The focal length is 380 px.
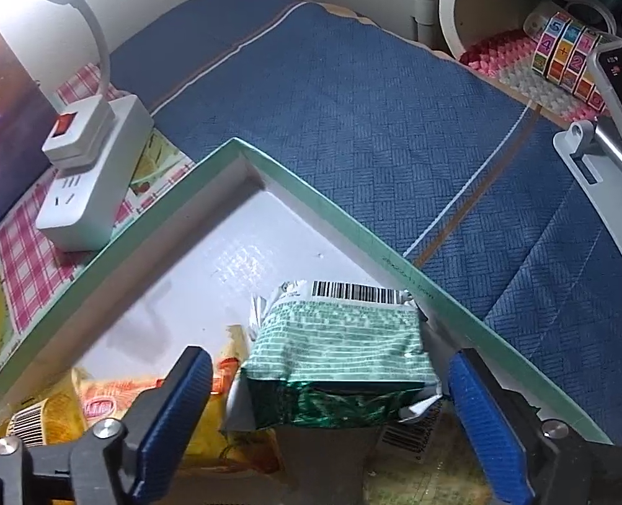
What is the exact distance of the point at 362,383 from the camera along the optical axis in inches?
4.30

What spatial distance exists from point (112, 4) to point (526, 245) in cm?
45.7

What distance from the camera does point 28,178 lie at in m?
0.266

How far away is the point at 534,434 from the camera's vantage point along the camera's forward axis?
66 millimetres

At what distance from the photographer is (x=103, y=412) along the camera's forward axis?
0.125 m

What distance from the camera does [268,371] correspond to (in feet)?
0.373

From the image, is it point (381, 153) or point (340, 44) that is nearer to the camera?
point (381, 153)

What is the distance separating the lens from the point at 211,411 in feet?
0.405

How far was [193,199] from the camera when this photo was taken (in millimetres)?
196

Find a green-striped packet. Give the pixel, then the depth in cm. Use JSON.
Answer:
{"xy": [339, 339], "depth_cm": 12.2}

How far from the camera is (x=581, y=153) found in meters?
0.182

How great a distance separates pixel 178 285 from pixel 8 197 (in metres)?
0.222

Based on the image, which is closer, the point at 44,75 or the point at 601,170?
the point at 601,170

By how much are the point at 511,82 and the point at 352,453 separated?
257 mm

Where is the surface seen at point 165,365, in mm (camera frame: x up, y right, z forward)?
(-56, -73, 175)

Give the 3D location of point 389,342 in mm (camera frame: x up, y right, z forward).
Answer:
(-30, 26, 121)

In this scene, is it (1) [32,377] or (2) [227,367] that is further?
(1) [32,377]
